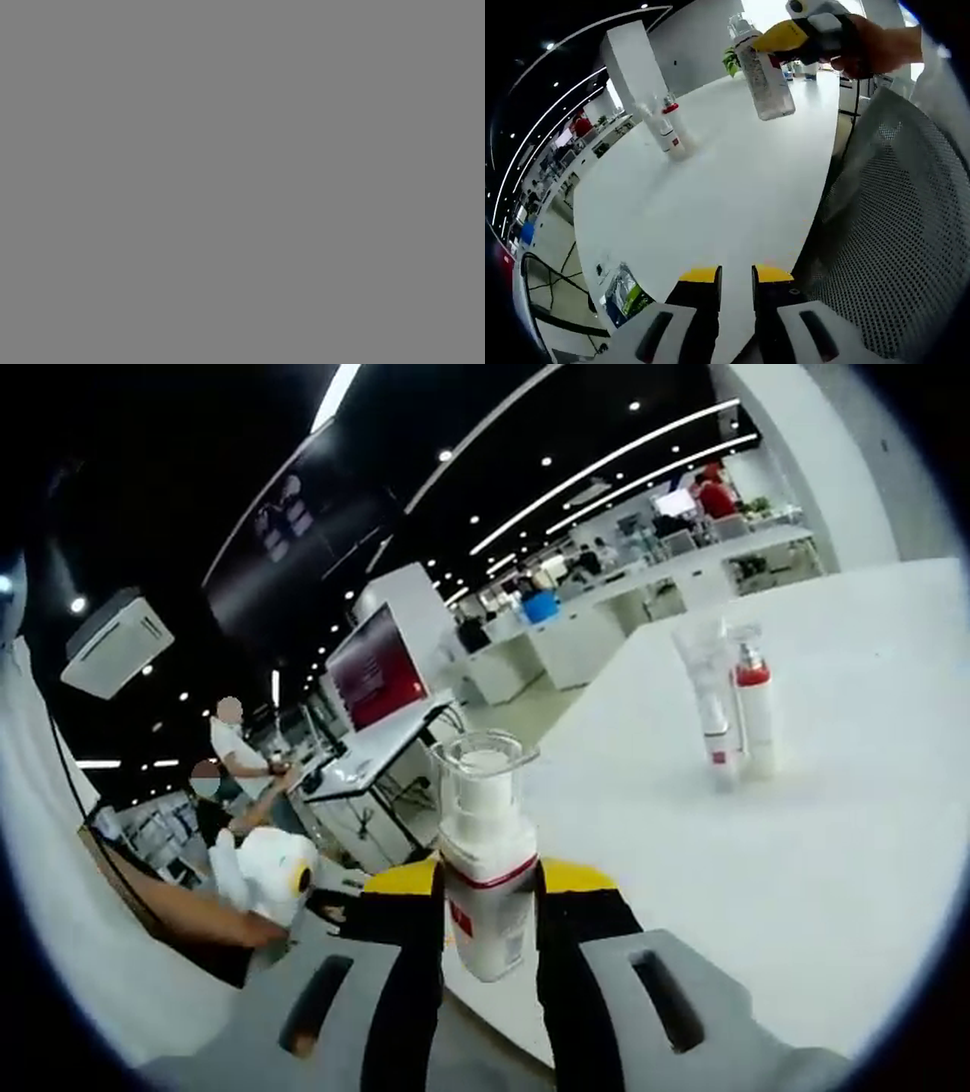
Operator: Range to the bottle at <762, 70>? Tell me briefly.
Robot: Depth: 0.100 m.
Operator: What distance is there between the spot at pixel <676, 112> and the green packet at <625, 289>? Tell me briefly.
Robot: About 0.392 m apart.
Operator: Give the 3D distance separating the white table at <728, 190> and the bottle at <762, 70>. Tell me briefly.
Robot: Roughly 0.196 m in a straight line.
